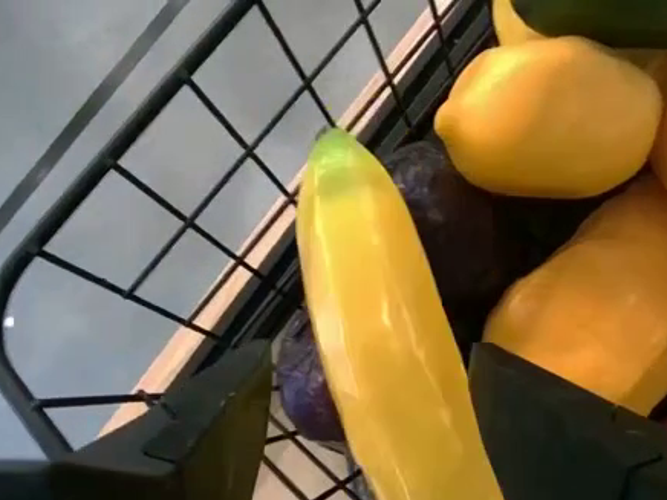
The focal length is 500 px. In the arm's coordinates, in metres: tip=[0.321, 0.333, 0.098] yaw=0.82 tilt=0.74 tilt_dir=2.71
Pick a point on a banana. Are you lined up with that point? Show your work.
Banana: pixel (387, 352)
Where the gripper would land, going straight down: (393, 377)
Offset right in the picture ~ -0.001 m
Offset up in the picture ~ 0.006 m
Picture right, in the arm's axes = (cos(yaw), sin(yaw)) = (cos(0.82), sin(0.82)) = (0.682, 0.731)
Picture up, in the arm's axes = (-sin(yaw), cos(yaw)) = (-0.731, 0.682)
Move = offset right * picture right + offset up * picture up = -0.001 * (0.682, 0.731) + 0.006 * (-0.731, 0.682) = (-0.005, 0.003) m
Target = tip + move = (0.321, 0.333) + (-0.005, 0.003) = (0.316, 0.336) m
Length of the move = sqrt((-0.005)**2 + 0.003**2) = 0.006 m
Lined up (within 0.02 m)? 0.006 < 0.02, so yes
